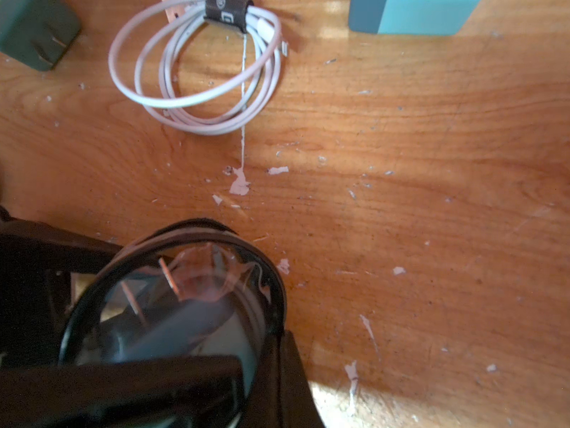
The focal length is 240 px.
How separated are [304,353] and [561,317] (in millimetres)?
102

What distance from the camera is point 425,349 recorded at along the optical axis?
10.5 centimetres

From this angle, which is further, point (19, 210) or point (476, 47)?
point (19, 210)

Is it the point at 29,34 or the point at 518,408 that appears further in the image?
the point at 29,34

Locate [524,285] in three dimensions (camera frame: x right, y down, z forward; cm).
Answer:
(9.6, 2.7, 9.9)

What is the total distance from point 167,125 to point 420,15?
127 mm

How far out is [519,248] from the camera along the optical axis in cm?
9.9

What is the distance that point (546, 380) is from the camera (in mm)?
96

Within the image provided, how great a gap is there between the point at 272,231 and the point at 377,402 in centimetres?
8.4

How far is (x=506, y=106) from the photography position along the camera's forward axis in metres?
0.10

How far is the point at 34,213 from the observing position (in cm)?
15.1

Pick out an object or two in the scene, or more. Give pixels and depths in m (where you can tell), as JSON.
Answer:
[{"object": "smooth teal cube plug", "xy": [416, 16], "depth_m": 0.096}, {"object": "pouch", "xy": [174, 307]}, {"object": "loose cable", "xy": [211, 127]}]

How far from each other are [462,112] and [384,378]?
114 mm

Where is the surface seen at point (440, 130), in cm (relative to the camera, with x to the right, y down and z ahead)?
(6.9, -3.5, 10.7)

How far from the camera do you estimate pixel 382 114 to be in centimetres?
11.2

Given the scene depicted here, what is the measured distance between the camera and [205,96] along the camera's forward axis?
10.5cm

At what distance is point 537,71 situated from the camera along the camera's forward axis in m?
0.10

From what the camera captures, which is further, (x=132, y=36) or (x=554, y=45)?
(x=132, y=36)
